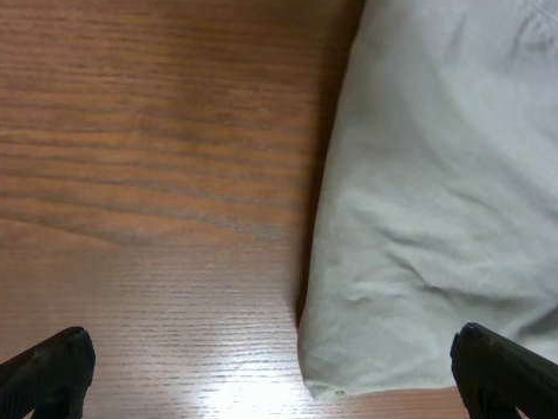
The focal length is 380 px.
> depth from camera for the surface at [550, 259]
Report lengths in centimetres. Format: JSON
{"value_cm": 27.7}
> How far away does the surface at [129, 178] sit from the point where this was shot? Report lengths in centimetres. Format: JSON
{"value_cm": 23.6}
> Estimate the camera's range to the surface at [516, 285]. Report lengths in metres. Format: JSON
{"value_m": 0.275}
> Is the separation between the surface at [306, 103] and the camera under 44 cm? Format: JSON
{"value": true}
